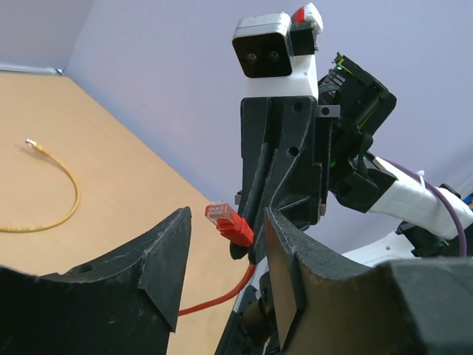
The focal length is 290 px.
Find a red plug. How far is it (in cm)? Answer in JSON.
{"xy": [232, 225], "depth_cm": 15.2}
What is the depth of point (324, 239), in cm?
82.3
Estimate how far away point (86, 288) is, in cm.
5.0
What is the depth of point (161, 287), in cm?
9.5
